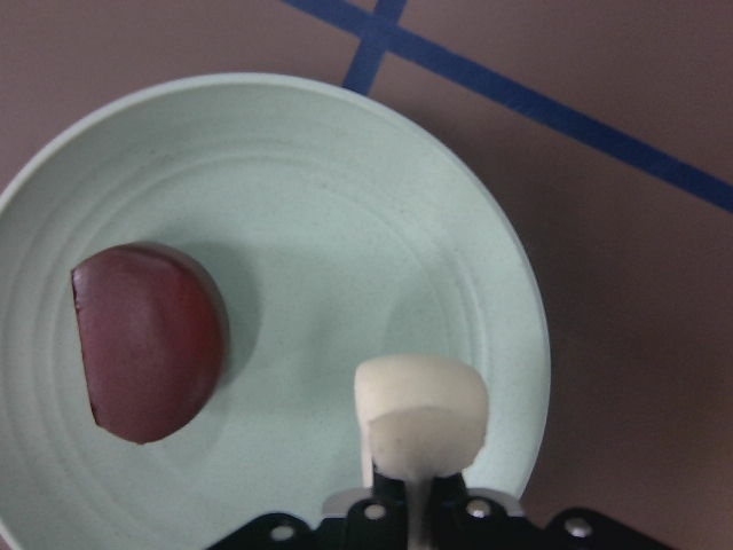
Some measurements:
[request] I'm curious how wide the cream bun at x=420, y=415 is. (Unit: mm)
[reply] Approximately 36 millimeters.
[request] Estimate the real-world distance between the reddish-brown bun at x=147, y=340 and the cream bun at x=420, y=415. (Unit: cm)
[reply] Approximately 9.2 centimeters.
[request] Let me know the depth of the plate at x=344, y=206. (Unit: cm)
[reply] Approximately 19.5 centimeters.
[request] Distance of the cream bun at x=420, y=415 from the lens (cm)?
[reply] Approximately 13.8 centimeters.
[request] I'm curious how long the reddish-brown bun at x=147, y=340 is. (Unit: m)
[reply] Approximately 0.065 meters.
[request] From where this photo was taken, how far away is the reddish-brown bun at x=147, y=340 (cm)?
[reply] Approximately 17.1 centimeters.
